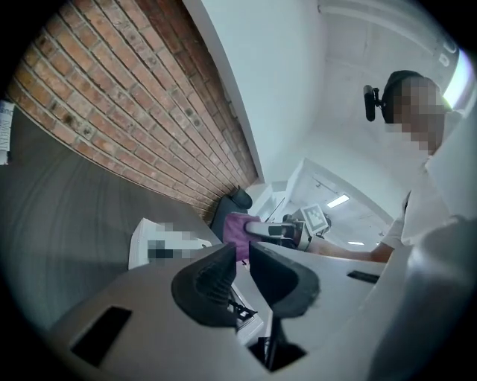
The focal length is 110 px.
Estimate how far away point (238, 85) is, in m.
0.419
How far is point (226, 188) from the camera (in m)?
1.106
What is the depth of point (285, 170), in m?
1.445
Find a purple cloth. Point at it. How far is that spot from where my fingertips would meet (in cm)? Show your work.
Where the fingertips would meet: pixel (247, 239), depth ≈ 11.0 cm
Purple cloth: pixel (234, 225), depth ≈ 22.8 cm
Forward = object depth − fingertip depth = 22.8 − 11.0 = 11.8 cm
Right of the fingertips ≈ -1.9 cm
Down from the fingertips ≈ 2.6 cm
Straight-line distance = √(forward² + right² + down²) = √(11.8² + (-1.9)² + 2.6²) = 12.2 cm
